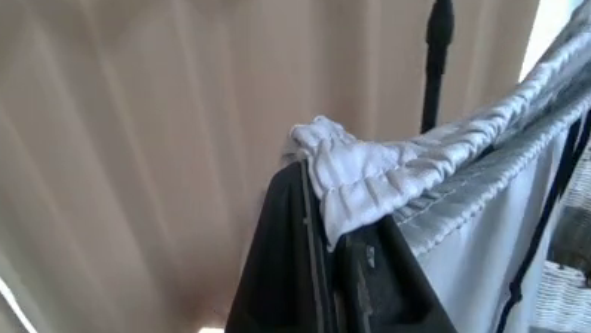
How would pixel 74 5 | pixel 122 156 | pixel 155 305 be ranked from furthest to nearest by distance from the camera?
pixel 155 305
pixel 122 156
pixel 74 5

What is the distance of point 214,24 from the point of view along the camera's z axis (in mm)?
750

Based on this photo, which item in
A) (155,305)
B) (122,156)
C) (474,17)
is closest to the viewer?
(122,156)

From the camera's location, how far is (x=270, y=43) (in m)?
0.830

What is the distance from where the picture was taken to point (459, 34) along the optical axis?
45.20 inches

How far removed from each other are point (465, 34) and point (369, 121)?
32.7 cm

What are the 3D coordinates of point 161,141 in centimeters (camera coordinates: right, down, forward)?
(-22.1, -4.0, 78.8)

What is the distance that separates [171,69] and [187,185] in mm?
217

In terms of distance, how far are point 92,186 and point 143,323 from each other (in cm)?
35.3

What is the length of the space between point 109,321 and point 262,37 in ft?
1.972

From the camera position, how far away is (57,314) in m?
0.799

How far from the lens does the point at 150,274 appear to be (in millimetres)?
881

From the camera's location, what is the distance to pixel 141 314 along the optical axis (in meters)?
0.925

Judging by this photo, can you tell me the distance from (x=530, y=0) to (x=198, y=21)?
943 millimetres

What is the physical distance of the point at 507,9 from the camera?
1221mm

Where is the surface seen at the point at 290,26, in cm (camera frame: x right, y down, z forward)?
(-1.0, -23.6, 83.1)

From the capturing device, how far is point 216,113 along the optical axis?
2.673 feet

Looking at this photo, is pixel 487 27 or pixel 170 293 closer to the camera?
pixel 170 293

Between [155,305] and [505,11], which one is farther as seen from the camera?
[505,11]

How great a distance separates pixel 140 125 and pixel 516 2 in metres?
0.983

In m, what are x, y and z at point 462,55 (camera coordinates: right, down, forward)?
(0.403, -0.267, 1.197)

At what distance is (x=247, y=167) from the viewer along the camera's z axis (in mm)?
936

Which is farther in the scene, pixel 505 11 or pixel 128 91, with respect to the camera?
pixel 505 11
